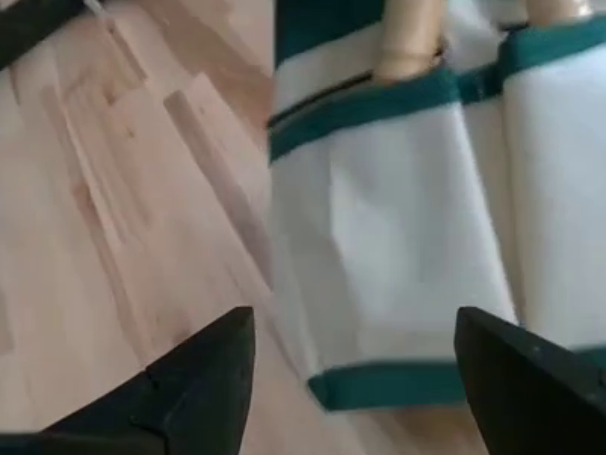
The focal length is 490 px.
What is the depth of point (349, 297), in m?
0.17
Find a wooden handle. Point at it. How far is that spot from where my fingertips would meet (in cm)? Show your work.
Where the fingertips would meet: at (365, 323), depth ≈ 10.9 cm
Wooden handle: at (420, 46), depth ≈ 14.4 cm
Ahead = object depth - fingertip depth = 14.4 - 10.9 = 3.5 cm
Right of the fingertips ≈ 2.0 cm
Down from the fingertips ≈ -7.5 cm
Total distance = √(ahead² + right² + down²) = √(3.5² + 2.0² + (-7.5)²) = 8.5 cm
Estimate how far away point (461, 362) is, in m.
0.10
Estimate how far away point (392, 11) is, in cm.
14.5
